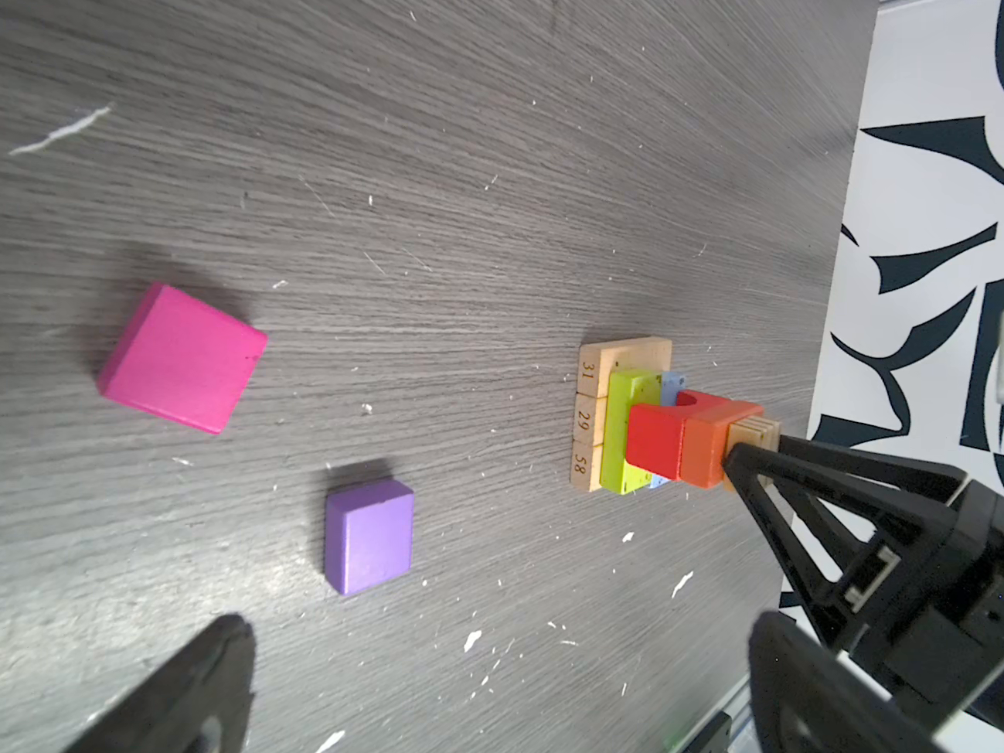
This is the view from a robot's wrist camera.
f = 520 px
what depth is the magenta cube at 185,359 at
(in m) About 0.135 m.
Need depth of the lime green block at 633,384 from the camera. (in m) About 0.270 m.
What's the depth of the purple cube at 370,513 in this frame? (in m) About 0.182 m.
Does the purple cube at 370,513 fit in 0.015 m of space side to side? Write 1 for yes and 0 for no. 0
